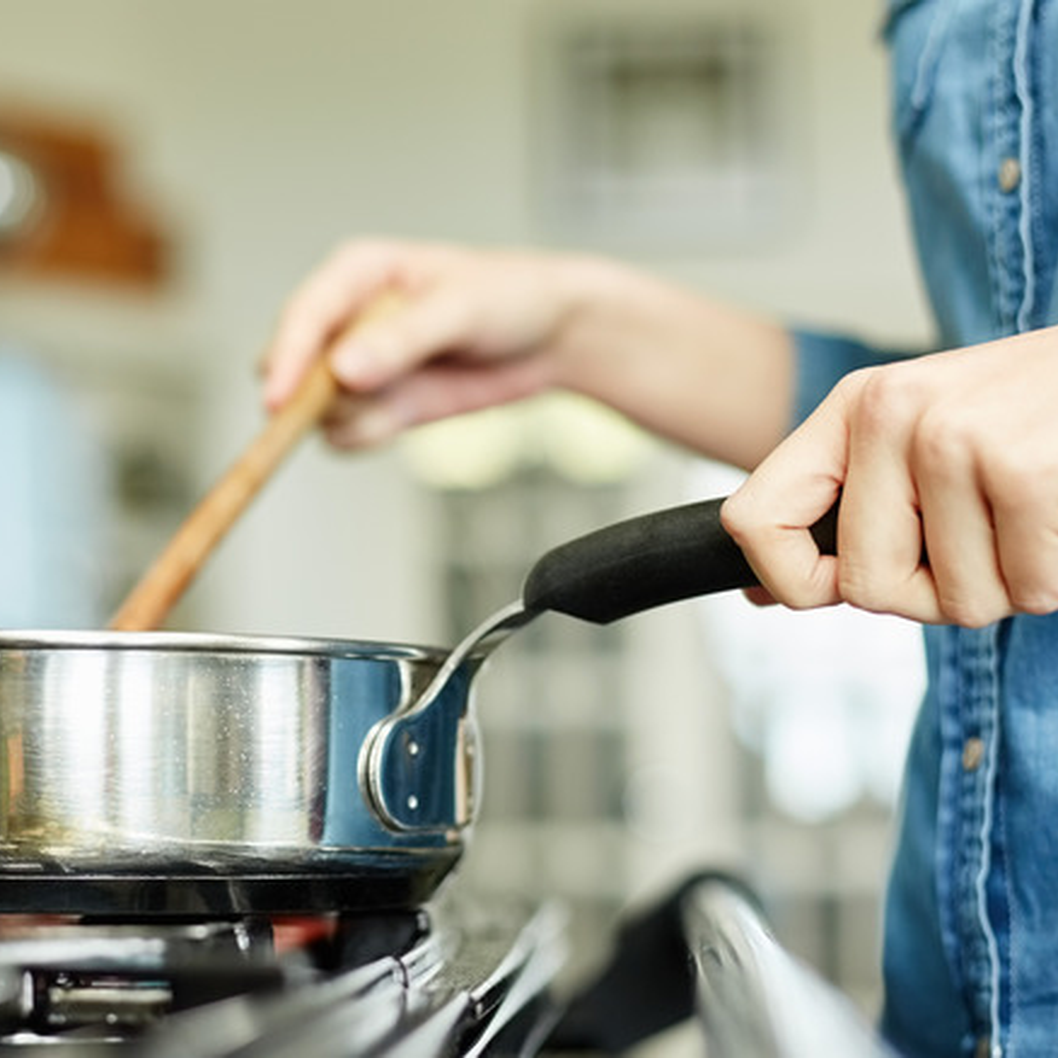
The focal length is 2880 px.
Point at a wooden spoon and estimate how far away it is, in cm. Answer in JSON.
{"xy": [235, 491], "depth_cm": 96.5}
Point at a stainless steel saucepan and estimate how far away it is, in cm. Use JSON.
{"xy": [143, 750], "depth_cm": 72.5}
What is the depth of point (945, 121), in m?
0.880
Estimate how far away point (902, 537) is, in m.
0.679
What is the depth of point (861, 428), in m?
0.680
